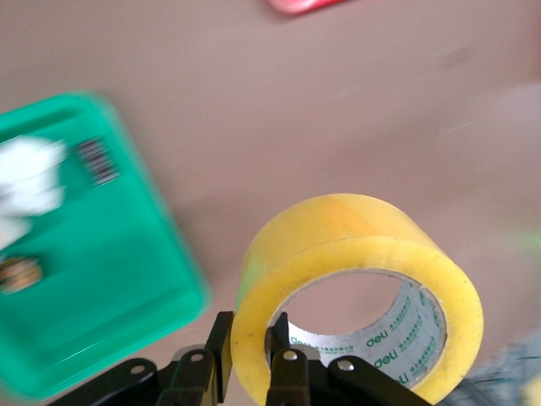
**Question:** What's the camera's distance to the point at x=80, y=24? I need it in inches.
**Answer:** Around 14.1 inches.

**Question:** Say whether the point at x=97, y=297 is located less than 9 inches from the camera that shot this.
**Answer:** No.

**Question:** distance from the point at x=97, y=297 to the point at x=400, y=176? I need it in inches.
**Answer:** Around 19.9 inches.

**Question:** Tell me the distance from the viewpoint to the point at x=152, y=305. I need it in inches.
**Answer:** Around 18.6 inches.

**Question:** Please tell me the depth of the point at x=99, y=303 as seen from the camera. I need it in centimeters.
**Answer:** Around 44.7 centimeters.

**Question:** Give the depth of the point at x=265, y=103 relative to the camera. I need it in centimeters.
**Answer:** Around 45.1 centimeters.

